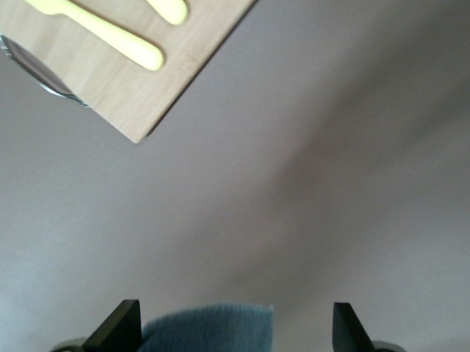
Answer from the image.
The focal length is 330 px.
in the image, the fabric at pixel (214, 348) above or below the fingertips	below
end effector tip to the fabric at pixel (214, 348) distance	2.2 cm
